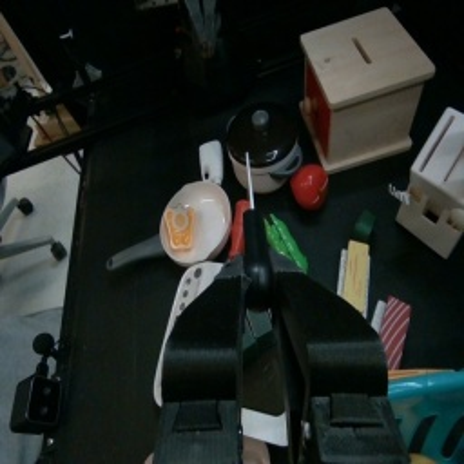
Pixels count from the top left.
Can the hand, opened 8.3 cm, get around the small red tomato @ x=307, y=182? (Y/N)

Y

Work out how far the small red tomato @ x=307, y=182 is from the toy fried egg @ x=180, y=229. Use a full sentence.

The straight-line distance between the small red tomato @ x=307, y=182 and the toy fried egg @ x=180, y=229 is 20.5 cm.

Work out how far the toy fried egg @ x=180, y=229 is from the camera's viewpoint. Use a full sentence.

The depth of the toy fried egg @ x=180, y=229 is 45.8 cm.

